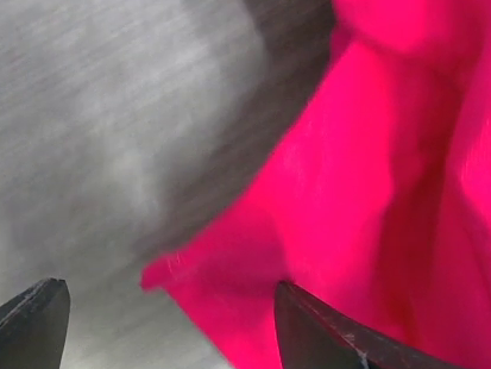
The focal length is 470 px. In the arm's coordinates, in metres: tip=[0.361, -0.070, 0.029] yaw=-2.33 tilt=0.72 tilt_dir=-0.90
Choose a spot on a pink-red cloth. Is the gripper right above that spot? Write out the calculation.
Pink-red cloth: at (405, 201)
Spot straight below the gripper: (167, 285)
Offset right in the picture: about 0.067 m
Offset up in the picture: about 0.030 m
Picture right, in the arm's axes = (cos(yaw), sin(yaw)) = (cos(-2.33), sin(-2.33)) = (-0.688, -0.725)
Picture up, in the arm's axes = (-sin(yaw), cos(yaw)) = (0.725, -0.688)
Move = offset right * picture right + offset up * picture up = 0.067 * (-0.688, -0.725) + 0.030 * (0.725, -0.688) = (-0.024, -0.069) m
New position = tip + move = (0.361, -0.070) + (-0.024, -0.069) = (0.337, -0.139) m
Distance to move = sqrt((-0.024)^2 + (-0.069)^2) = 0.073 m
Lined up (within 0.02 m)? 0.073 >= 0.02, so no
